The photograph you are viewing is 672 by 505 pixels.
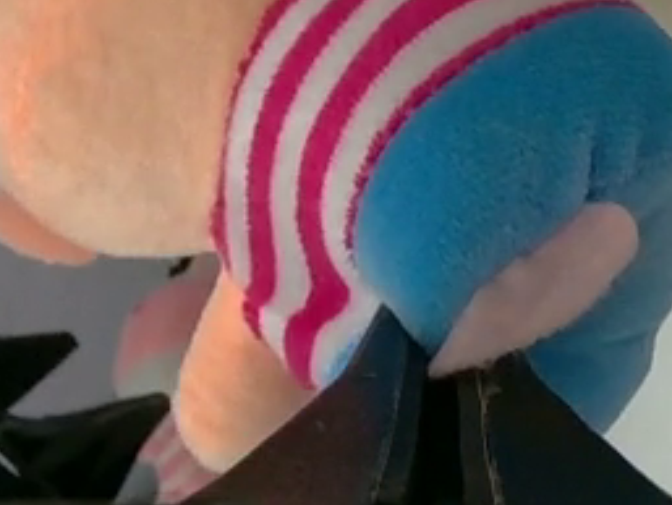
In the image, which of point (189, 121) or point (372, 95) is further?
point (189, 121)

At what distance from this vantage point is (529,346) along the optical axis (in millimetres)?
119

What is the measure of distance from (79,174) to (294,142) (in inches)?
1.55

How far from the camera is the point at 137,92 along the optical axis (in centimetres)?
15.0

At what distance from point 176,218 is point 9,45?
0.034 metres

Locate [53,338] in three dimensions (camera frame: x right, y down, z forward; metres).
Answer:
(-0.165, 0.050, 0.639)

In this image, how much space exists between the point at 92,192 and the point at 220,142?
0.023 meters

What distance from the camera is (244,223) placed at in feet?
0.480

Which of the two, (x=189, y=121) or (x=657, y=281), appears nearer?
(x=657, y=281)

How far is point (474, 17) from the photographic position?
0.392 feet

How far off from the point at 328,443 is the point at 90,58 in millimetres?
81

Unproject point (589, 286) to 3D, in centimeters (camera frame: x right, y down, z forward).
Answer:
(3.0, 0.4, 11.8)

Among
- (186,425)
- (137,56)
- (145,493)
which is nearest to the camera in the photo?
(137,56)

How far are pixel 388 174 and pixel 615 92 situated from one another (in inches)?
1.11

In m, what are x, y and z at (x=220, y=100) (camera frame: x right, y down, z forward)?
(-0.016, -0.021, 0.146)

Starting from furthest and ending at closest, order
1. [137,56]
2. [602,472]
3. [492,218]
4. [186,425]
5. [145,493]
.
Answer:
[145,493]
[186,425]
[137,56]
[492,218]
[602,472]

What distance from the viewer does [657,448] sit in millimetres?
484

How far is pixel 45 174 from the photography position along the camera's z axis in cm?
15.8

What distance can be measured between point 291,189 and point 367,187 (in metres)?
0.016

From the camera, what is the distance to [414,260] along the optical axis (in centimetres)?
11.6

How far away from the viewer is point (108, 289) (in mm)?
922

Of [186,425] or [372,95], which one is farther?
[186,425]

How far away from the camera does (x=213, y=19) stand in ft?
0.473
